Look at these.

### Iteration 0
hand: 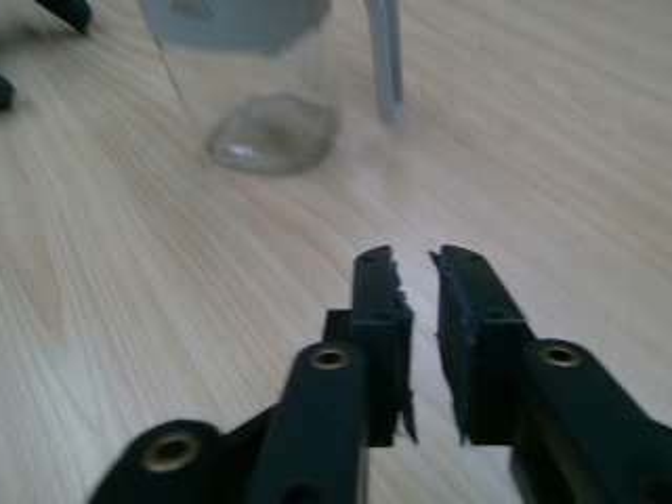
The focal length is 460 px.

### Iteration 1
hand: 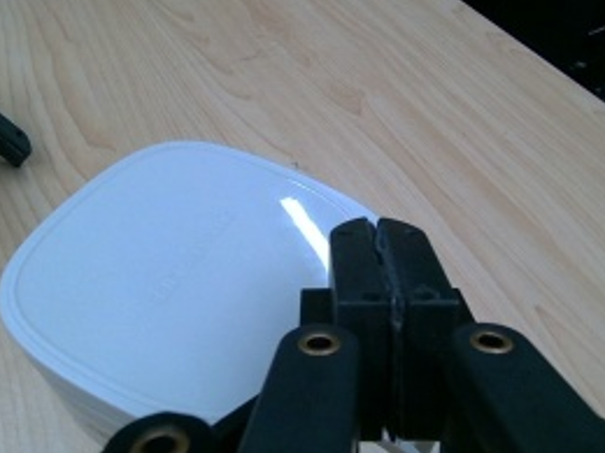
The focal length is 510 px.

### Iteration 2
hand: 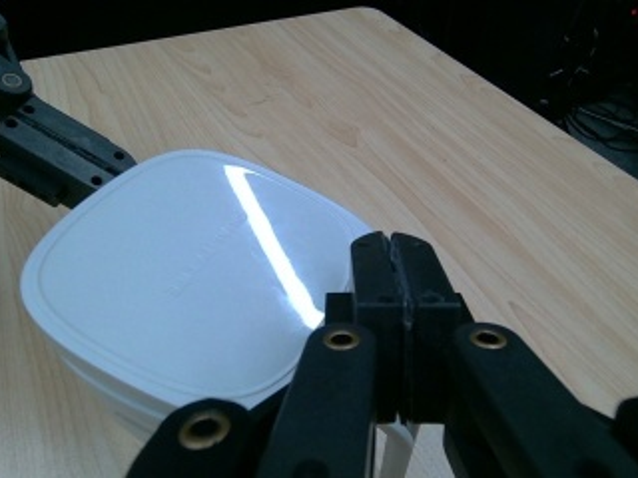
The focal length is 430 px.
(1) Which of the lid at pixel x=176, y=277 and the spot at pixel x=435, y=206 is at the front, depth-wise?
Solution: the lid at pixel x=176, y=277
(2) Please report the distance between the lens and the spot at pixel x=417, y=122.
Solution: About 38.0 centimeters.
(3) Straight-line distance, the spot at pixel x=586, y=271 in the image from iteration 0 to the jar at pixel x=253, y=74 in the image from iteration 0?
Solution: They're about 17.3 centimeters apart.
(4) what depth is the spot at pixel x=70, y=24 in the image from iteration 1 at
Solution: Close to 41.0 centimeters.
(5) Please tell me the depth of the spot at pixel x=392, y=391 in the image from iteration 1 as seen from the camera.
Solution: Its depth is about 7.8 centimeters.
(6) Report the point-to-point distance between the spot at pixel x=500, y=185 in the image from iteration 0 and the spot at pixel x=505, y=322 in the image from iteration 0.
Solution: Estimated: 17.3 centimeters.
